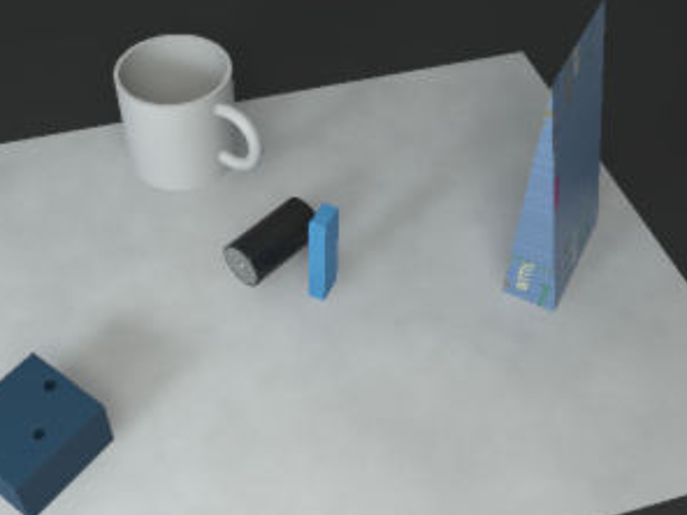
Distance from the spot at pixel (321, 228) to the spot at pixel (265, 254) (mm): 59
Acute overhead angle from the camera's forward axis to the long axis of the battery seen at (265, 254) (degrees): 40
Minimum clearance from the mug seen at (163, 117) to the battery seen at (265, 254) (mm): 35
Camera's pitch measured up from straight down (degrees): 40
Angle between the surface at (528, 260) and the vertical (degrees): 0
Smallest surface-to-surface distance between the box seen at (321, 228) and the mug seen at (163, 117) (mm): 85
